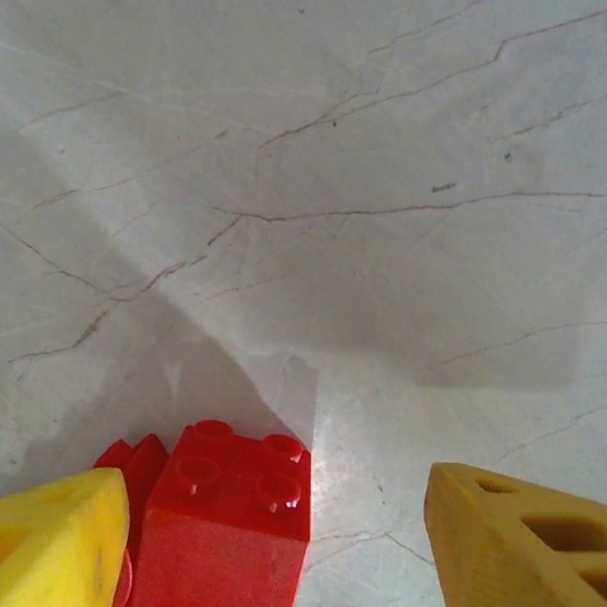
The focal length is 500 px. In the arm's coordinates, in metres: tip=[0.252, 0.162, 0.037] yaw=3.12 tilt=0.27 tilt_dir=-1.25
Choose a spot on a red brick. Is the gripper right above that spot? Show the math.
Red brick: at (229, 519)
Going straight down, the gripper lands at: (278, 474)
Offset right in the image ≈ -0.008 m
Offset up in the image ≈ -0.005 m
Image right, in the arm's axes = (cos(yaw), sin(yaw)) = (cos(3.12), sin(3.12)) = (-1.000, 0.022)
Image up, in the arm's axes = (-sin(yaw), cos(yaw)) = (-0.022, -1.000)
Move = offset right * image right + offset up * image up = -0.008 * (-1.000, 0.022) + (-0.005) * (-0.022, -1.000) = (0.008, 0.005) m
Goal = tip + move = (0.252, 0.162) + (0.008, 0.005) = (0.260, 0.167) m
Distance to move = sqrt(0.008^2 + 0.005^2) = 0.009 m
Lined up (within 0.02 m)? 0.009 < 0.02, so yes
